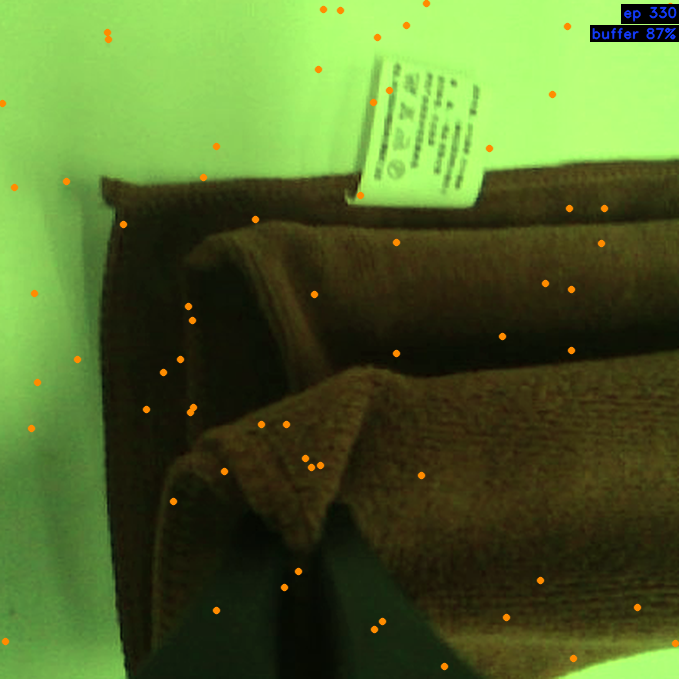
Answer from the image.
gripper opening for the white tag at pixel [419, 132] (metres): 0.028
